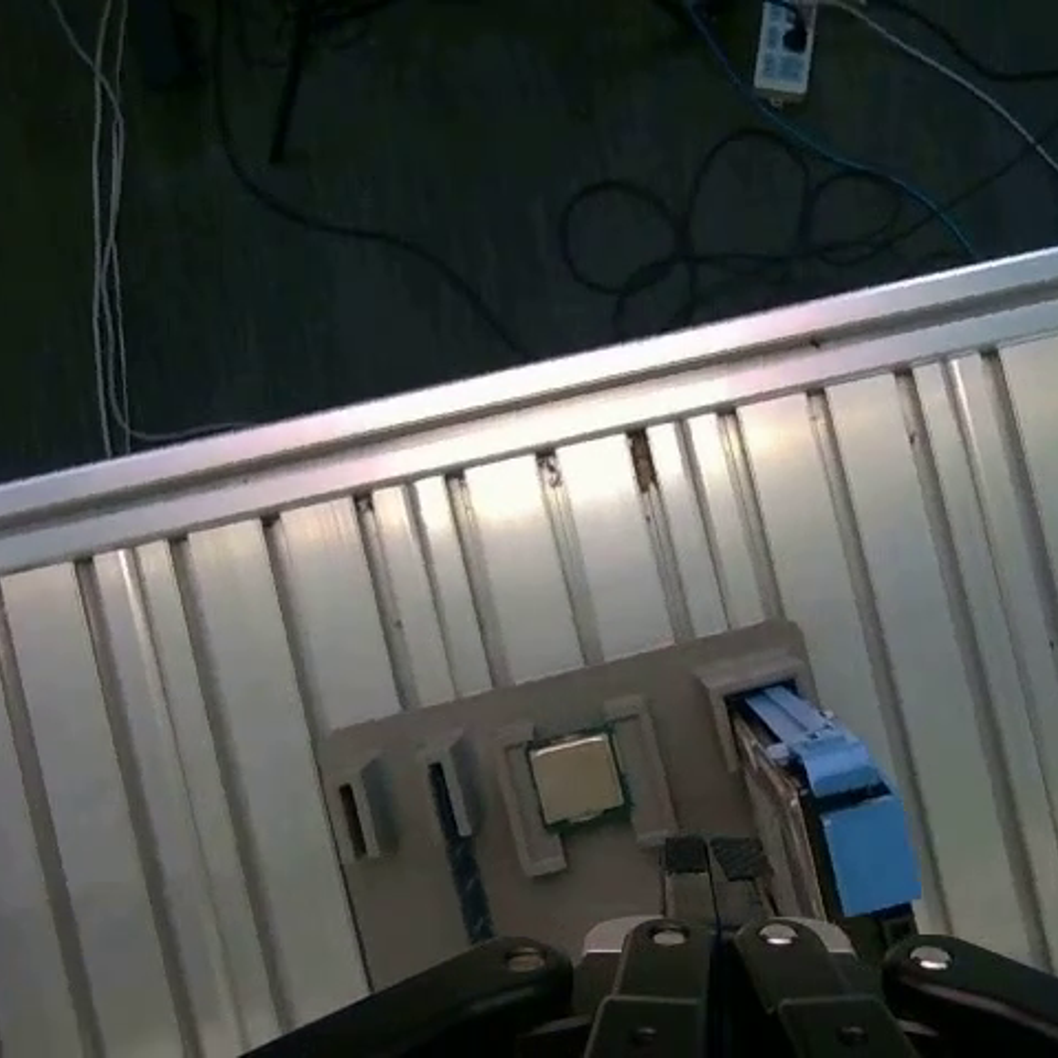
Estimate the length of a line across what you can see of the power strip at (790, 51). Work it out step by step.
True size ≈ 7.6 cm
Opposite edges: (759, 47), (812, 55)
Size in pixels = √((812 - 759)² + (55 - 47)²) = 54 px
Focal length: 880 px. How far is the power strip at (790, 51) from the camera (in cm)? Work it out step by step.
Distance from the camera = focal length × true size / size in pixels = 880 × 7.6 / 54 = 123.9 cm
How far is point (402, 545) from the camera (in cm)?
37.3
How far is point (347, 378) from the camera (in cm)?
120.7
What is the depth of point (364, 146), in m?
1.222
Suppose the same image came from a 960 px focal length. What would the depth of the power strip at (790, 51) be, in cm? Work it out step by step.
Distance from the camera = focal length × true size / size in pixels = 960 × 7.6 / 54 = 135.1 cm
